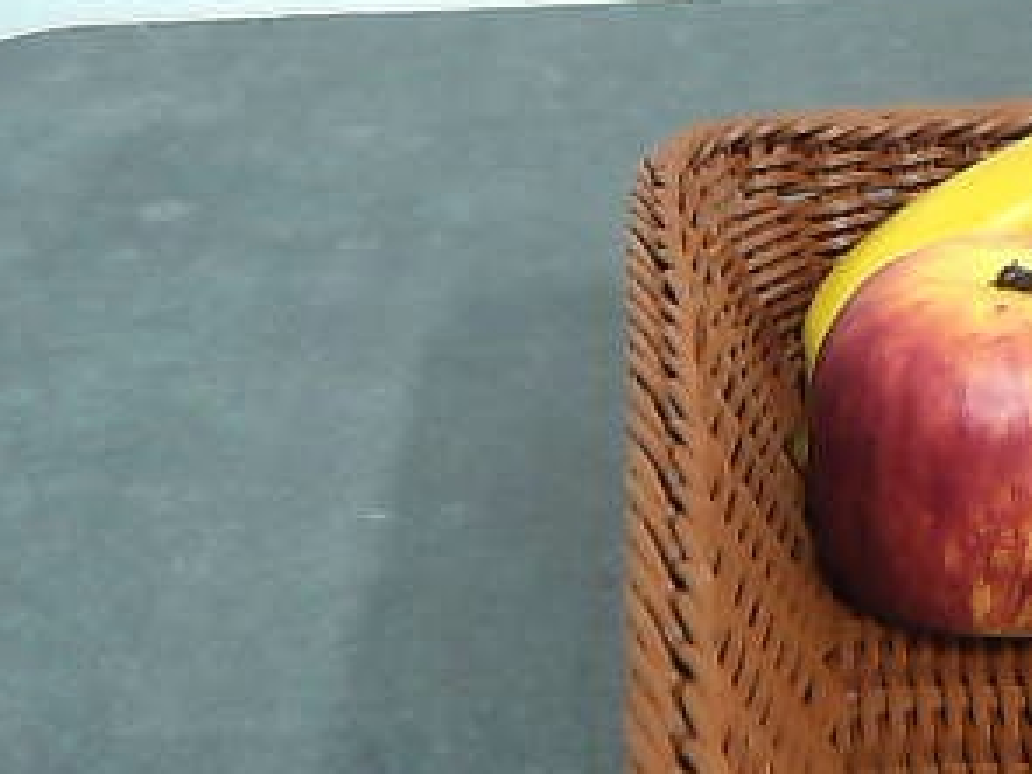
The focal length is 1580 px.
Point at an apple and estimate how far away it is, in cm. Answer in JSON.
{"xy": [995, 394], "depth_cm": 27.2}
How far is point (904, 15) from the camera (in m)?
0.672
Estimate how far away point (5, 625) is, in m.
0.346
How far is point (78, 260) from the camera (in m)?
0.502
